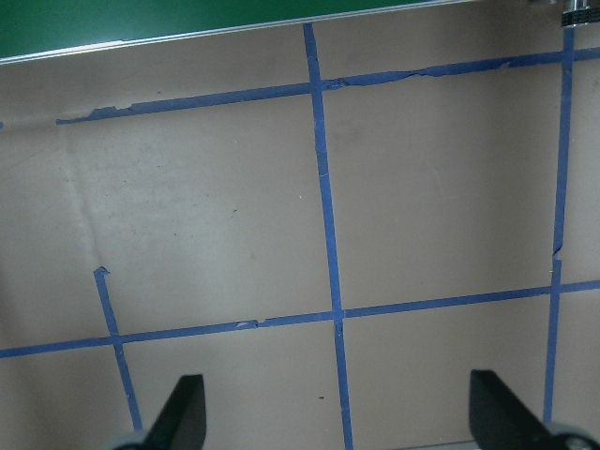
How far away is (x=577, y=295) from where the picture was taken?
48.0 cm

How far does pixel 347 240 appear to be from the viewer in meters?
0.457

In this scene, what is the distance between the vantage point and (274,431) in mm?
523

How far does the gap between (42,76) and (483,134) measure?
0.425m

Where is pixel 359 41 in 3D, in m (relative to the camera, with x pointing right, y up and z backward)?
(0.052, 0.169, -0.402)

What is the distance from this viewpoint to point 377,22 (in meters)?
0.397

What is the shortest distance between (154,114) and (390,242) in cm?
26.9

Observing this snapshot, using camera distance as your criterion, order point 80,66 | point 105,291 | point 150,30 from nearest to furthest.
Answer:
point 150,30 → point 80,66 → point 105,291

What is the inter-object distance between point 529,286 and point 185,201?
15.01 inches

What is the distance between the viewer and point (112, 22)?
325 mm

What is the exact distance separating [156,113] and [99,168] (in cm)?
8.0

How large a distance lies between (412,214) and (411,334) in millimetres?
141

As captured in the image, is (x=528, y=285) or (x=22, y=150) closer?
(x=22, y=150)

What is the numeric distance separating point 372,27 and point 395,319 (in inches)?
11.89

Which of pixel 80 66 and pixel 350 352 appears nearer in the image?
pixel 80 66

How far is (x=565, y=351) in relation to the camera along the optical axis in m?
0.500

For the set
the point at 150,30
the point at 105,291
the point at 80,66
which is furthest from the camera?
the point at 105,291

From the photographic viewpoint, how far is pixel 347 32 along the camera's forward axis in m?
0.399

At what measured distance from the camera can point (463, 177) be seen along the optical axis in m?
0.440

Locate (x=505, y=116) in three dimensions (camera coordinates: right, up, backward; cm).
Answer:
(19.8, 10.5, -42.4)

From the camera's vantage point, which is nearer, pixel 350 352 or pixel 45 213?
pixel 45 213

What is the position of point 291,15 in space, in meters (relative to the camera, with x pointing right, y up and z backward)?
(-0.010, 0.157, -0.325)

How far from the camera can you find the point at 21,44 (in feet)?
1.077
